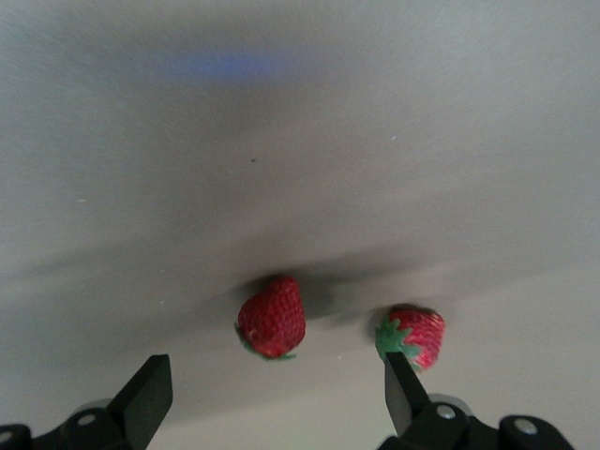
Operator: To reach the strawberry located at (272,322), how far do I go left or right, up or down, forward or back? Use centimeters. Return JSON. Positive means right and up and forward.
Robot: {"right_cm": -0.3, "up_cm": 1.4, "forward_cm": 0.6}
